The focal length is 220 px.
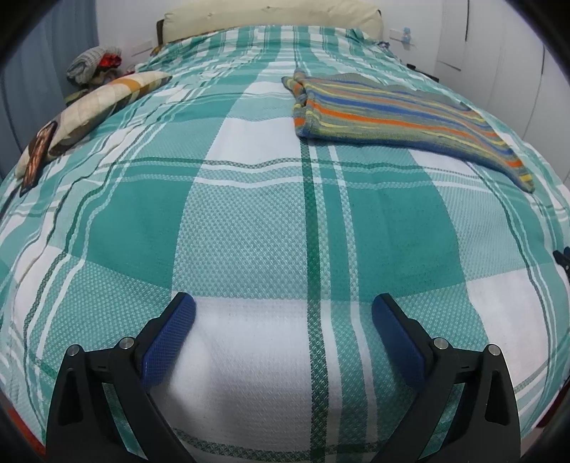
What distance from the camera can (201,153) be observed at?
0.507ft

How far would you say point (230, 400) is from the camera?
6.6cm

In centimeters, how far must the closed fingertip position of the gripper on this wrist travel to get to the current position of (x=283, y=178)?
7.1

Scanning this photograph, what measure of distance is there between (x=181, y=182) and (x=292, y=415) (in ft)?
0.469

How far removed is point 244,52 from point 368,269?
4.055 feet

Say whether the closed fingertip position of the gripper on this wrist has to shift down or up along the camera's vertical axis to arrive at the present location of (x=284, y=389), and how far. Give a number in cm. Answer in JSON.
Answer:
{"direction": "down", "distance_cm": 2.3}

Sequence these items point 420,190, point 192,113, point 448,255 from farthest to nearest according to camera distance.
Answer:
point 192,113, point 420,190, point 448,255

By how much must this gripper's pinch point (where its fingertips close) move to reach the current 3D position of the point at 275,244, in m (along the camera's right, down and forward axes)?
(-0.003, -0.031, -0.026)

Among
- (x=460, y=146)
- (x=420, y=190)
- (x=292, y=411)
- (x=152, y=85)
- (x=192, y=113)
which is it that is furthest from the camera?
(x=152, y=85)

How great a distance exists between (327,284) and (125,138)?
26.4 centimetres

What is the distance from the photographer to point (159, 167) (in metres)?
0.144

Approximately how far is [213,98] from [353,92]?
0.624 feet

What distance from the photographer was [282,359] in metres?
0.077

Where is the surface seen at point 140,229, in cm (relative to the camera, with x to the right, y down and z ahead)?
(-8.1, -0.4, 10.9)

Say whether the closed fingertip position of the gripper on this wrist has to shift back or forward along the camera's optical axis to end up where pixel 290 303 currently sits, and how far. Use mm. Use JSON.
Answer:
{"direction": "back", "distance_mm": 40}

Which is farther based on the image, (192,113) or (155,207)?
(192,113)

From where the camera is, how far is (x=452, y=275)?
91 millimetres

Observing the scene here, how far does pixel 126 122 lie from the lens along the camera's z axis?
0.232 m

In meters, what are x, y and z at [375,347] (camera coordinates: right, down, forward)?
(0.040, 0.047, 0.078)

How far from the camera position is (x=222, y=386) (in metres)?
0.070

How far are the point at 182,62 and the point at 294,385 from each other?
146.6 centimetres

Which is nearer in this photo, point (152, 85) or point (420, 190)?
point (420, 190)

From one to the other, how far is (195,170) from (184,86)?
321 mm

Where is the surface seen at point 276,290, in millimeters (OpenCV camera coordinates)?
(-2, 23, 93)

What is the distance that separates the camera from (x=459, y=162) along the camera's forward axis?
0.156 metres

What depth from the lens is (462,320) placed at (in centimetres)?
7.6

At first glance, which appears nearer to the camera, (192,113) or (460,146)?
(460,146)
